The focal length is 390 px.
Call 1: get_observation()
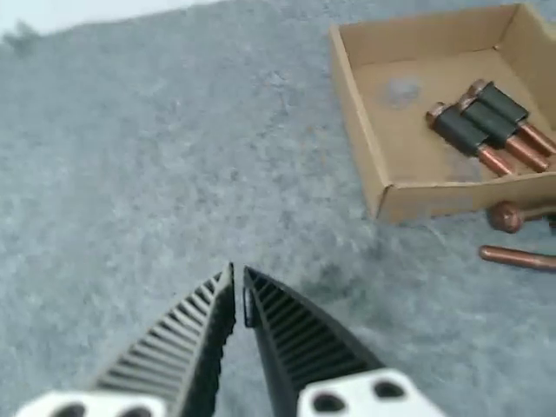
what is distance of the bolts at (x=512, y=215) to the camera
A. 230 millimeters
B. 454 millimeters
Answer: A
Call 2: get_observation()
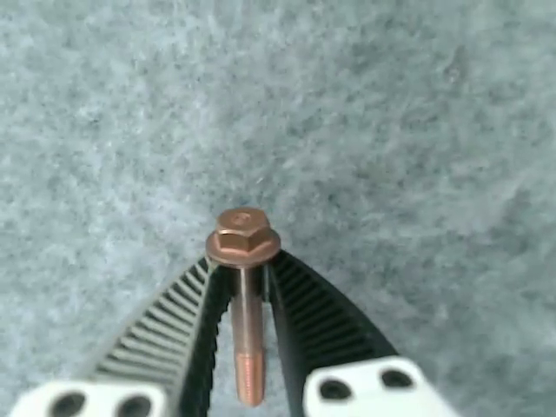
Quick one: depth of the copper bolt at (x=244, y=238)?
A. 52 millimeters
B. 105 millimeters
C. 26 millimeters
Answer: B
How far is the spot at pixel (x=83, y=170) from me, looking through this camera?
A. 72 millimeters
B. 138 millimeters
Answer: B
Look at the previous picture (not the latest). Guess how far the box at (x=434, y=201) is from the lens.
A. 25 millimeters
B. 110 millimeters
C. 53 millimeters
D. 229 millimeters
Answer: D
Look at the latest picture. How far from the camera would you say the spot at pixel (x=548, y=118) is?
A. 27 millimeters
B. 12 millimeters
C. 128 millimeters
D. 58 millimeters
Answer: C
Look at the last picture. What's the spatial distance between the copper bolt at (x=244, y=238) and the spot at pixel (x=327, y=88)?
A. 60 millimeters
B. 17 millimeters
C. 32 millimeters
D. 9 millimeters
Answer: A
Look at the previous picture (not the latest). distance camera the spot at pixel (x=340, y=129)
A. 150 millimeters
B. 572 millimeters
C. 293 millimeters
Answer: C
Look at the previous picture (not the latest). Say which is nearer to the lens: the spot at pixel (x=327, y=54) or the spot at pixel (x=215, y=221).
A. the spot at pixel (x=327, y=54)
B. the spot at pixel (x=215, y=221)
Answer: B
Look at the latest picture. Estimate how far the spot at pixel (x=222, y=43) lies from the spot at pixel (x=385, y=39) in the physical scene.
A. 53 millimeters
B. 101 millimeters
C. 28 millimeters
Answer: A
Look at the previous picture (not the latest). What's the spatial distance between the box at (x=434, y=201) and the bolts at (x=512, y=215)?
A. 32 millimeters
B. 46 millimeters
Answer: B
